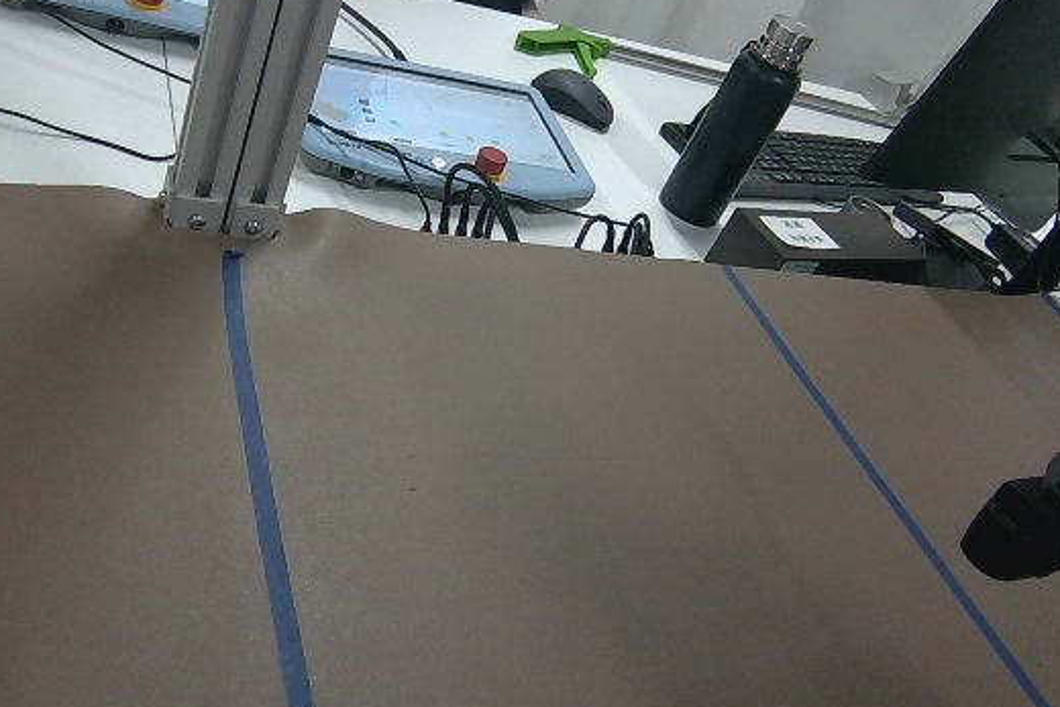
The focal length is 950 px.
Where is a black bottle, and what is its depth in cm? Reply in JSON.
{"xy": [761, 82], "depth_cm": 94.1}
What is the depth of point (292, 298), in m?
0.542
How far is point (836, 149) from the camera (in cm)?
132.2
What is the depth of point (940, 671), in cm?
49.3
